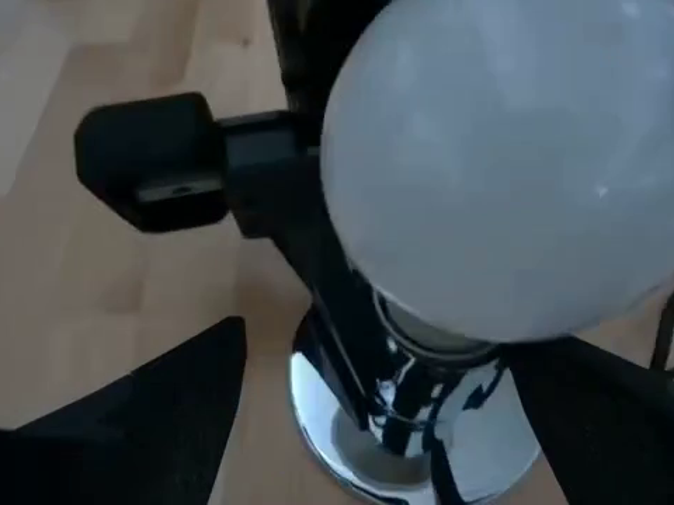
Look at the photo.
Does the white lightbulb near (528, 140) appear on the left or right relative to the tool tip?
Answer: right
